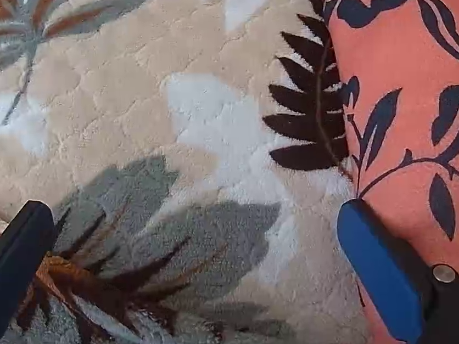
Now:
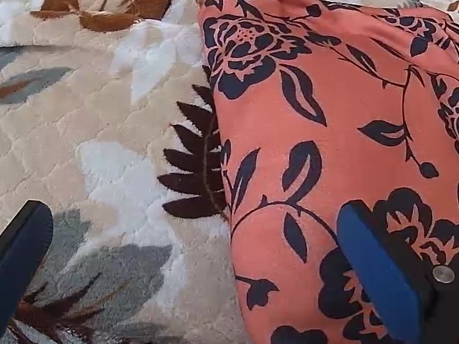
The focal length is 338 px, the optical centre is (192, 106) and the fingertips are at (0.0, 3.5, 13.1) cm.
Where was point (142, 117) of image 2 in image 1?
[241, 47]
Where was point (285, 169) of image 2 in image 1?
[435, 117]
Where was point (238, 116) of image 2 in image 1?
[366, 49]
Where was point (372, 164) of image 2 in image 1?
out of view
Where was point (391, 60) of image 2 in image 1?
out of view
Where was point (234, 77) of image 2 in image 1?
[358, 2]
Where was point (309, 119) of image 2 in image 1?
[456, 59]
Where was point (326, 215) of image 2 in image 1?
out of view
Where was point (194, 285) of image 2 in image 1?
[304, 254]
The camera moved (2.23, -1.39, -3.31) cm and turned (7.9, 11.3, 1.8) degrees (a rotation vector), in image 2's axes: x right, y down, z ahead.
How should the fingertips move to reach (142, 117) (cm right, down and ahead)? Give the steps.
In image 1: (241, 47)
Lens distortion: small
With the camera's turn undone = (241, 47) rotated by (-7.9, -11.3, -1.8) degrees = (173, 94)
Shift in x = 173 - 142 = 31 px
Pixels from centre = 173 - 192 = -19 px
Depth = (focal length * move right - pixels from centre * move ahead) / shift = (338 * 2.23 - (-19) * (-3.31)) / 31 = (753.74 - 62.89) / 31 = 690.85 / 31 = 22.3 cm
Right of the camera = (x - centre x) * depth / focal length = (142 - 192) * 22.3 / 338 = -3.3 cm
Down from the camera = (y - centre y) * depth / focal length = (117 - 106) * 22.3 / 338 = 0.7 cm
From the fingertips = (right, down, depth) - fingertips = (-3.3, 0.7, 22.3) - (0.0, 3.5, 13.1) = (-3.3, -2.8, 9.2) cm
Would closing now pinch that exact spot? no
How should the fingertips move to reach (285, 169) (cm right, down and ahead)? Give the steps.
In image 1: (435, 117)
Lens distortion: too large to triangulate
Depth by eye ~ 13.6 cm
Right of the camera ~ 3.9 cm
Down from the camera ~ 2.6 cm
From the fingertips = (right, down, depth) - fingertips = (3.9, 2.6, 13.6) - (0.0, 3.5, 13.1) = (3.9, -0.9, 0.5) cm
Would closing now pinch that exact spot? maybe
